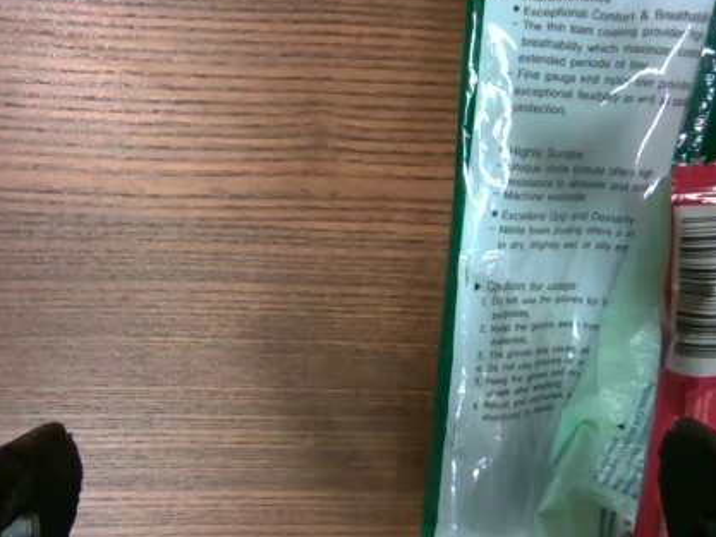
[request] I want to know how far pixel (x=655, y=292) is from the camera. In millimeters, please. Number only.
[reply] 122
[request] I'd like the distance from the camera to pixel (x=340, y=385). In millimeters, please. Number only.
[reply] 160
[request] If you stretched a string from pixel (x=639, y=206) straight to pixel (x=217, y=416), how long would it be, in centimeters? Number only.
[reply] 12.6
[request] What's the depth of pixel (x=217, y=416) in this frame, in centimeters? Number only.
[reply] 16.2
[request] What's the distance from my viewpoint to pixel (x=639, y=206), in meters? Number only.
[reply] 0.133
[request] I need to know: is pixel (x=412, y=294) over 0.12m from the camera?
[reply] yes
